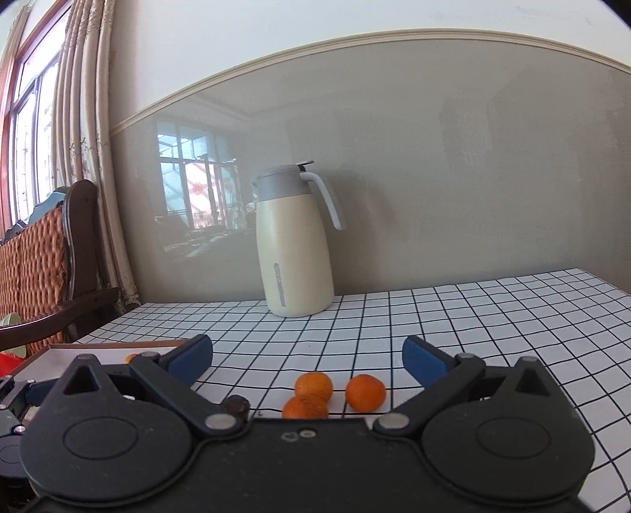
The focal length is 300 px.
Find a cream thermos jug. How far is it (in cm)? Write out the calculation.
Pixel: (292, 246)
Endpoints: (288, 165), (313, 313)
Apparent size = √((313 − 288)² + (313 − 165)²) = 150 px
Physical size ≈ 26.6 cm
Distance from the camera = focal length × physical size ÷ apparent size = 300 × 26.6 ÷ 150 = 53.2 cm
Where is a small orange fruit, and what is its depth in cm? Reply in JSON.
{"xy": [364, 390], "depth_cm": 25.2}
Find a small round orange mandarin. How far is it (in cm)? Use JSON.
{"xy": [301, 407], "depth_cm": 23.5}
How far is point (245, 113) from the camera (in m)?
0.604
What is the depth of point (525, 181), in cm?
48.4
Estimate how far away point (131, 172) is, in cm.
71.9
